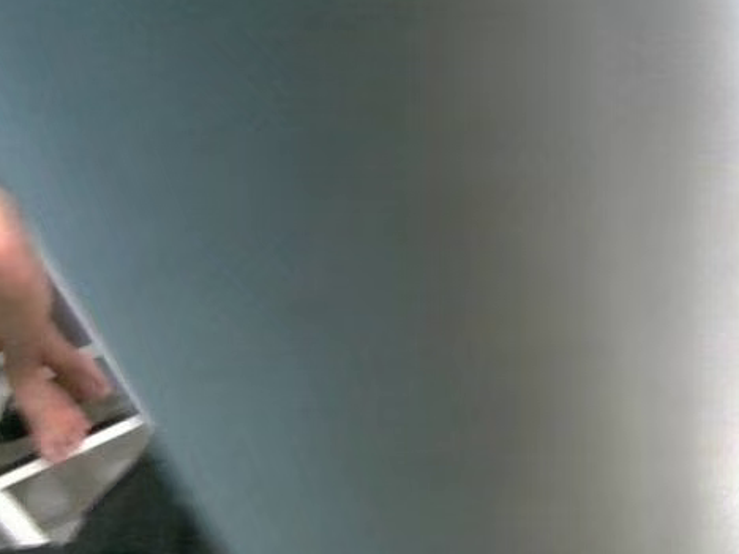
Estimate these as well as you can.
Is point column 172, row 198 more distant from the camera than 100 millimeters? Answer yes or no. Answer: No
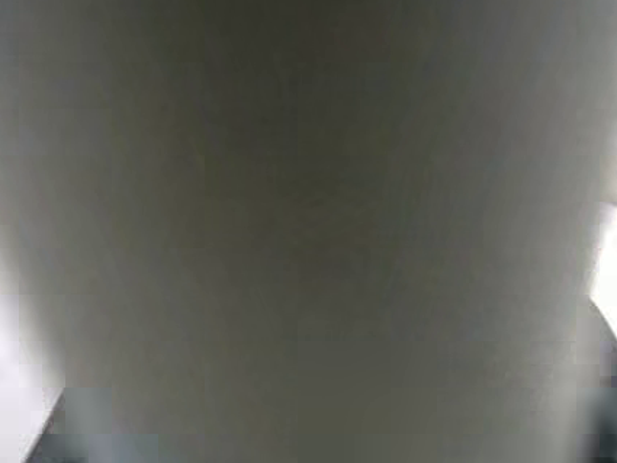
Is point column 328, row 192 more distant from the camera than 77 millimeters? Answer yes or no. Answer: No
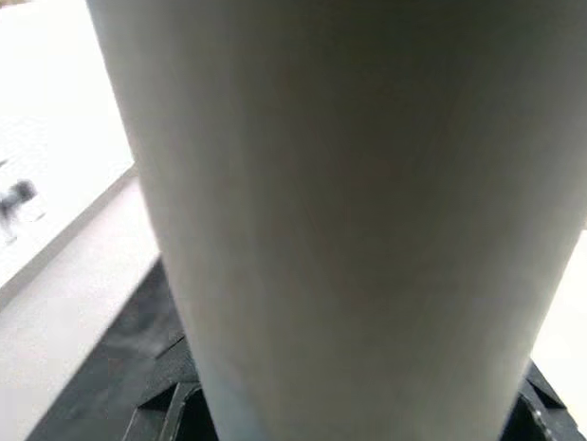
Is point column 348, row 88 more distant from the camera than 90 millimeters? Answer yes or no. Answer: No
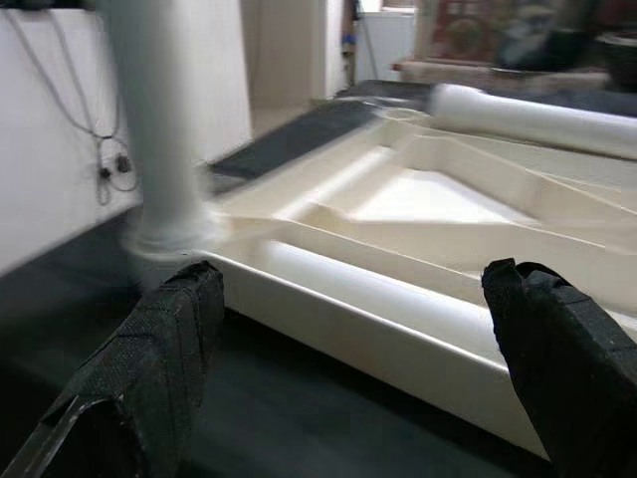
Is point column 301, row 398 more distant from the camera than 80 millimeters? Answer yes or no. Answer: Yes
